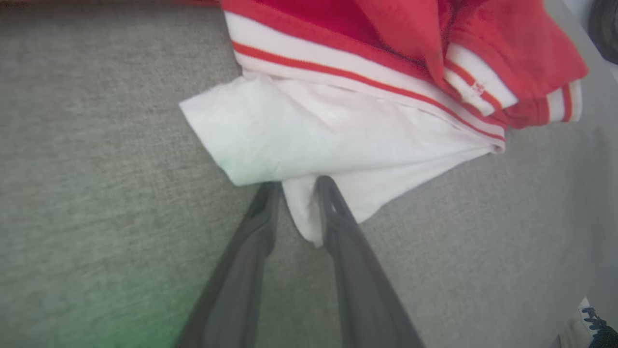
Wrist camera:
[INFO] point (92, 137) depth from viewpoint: 0.08 m
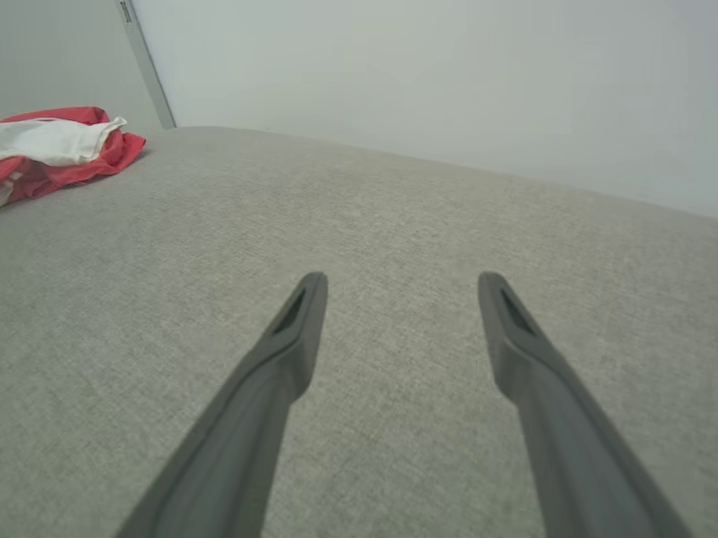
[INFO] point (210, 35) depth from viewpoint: 0.71 m
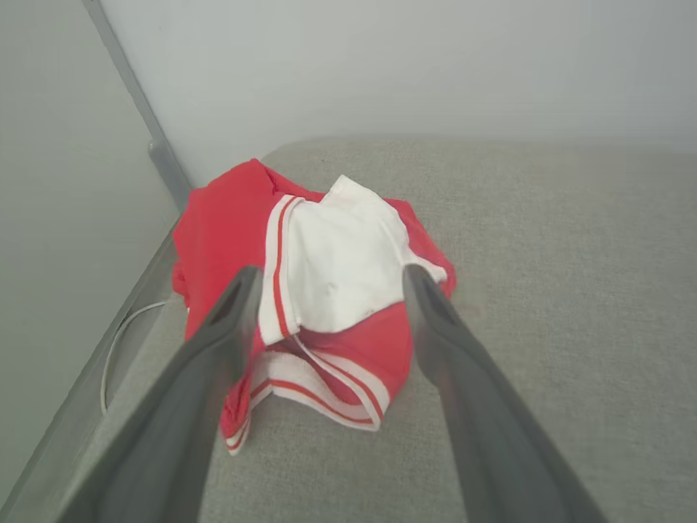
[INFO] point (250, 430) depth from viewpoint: 0.22 m
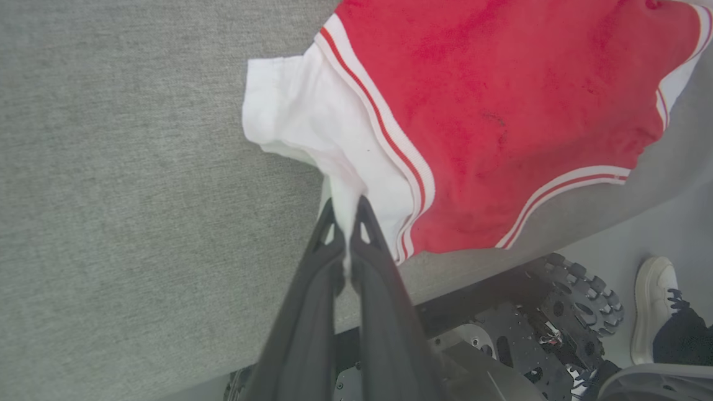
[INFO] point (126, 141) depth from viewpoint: 0.15 m
